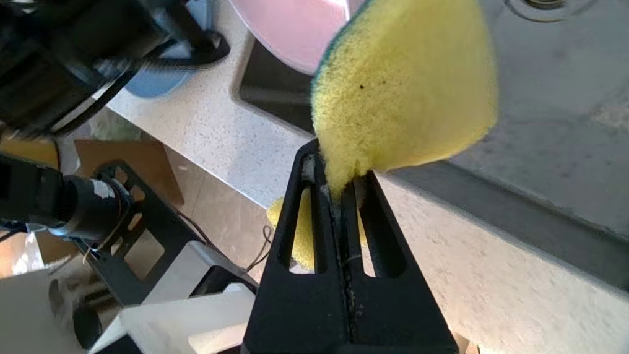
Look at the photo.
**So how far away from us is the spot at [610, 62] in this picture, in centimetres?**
48.7 centimetres

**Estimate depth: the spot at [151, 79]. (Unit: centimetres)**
53.5 centimetres

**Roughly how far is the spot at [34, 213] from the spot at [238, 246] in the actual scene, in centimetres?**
117.4 centimetres

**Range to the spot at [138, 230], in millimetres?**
585 millimetres

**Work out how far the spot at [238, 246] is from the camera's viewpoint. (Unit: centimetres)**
159.9 centimetres

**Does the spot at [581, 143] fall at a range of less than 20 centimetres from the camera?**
no

